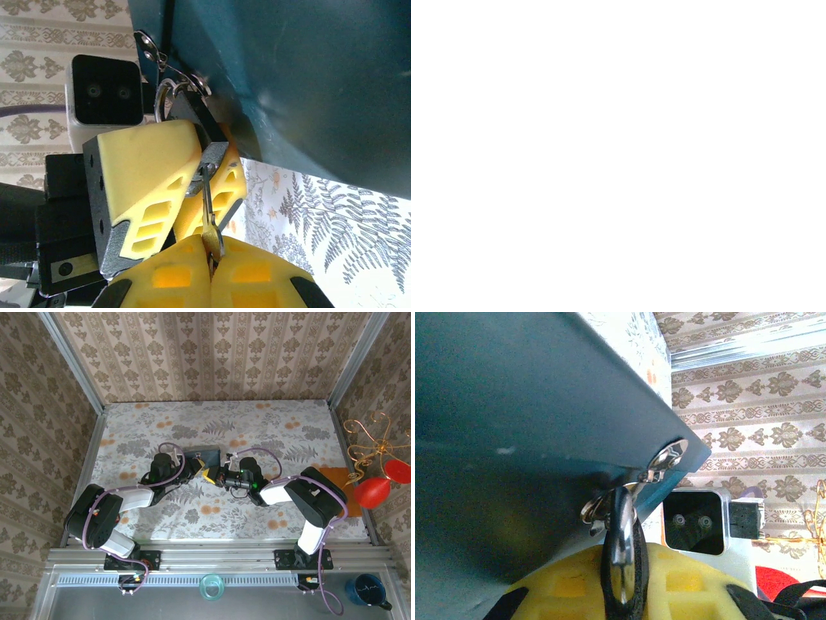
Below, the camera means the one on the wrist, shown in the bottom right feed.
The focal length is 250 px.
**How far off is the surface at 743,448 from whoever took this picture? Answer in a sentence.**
The range from the camera to the surface at 743,448 is 0.695 meters.

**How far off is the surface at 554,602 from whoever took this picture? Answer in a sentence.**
The range from the camera to the surface at 554,602 is 0.059 meters.

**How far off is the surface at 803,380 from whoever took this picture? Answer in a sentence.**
The range from the camera to the surface at 803,380 is 0.655 meters.

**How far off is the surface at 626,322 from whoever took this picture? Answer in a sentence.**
The range from the camera to the surface at 626,322 is 0.426 meters.

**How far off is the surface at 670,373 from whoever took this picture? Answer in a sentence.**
The range from the camera to the surface at 670,373 is 0.729 meters.

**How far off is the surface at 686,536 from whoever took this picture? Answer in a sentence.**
The range from the camera to the surface at 686,536 is 0.172 meters.

